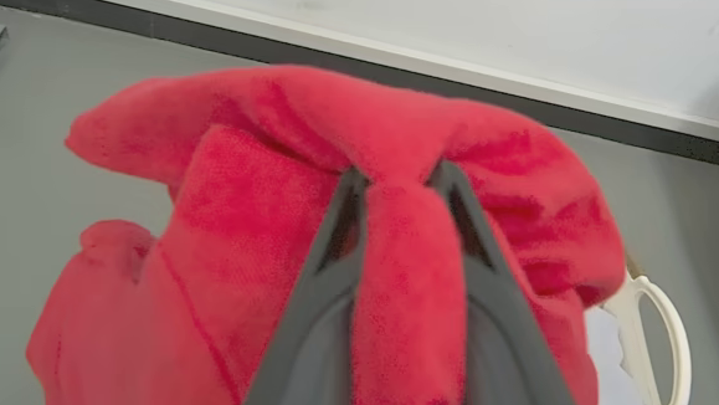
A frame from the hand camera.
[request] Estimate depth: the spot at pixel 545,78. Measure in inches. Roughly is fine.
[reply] 30 inches.
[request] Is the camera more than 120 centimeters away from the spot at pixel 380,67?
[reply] No.
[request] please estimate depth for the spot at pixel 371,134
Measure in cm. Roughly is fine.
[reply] 9 centimeters.
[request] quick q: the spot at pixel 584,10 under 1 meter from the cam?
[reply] Yes.
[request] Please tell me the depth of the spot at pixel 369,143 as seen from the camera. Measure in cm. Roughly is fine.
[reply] 9 centimeters.
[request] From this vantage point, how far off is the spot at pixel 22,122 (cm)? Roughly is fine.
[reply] 64 centimeters.
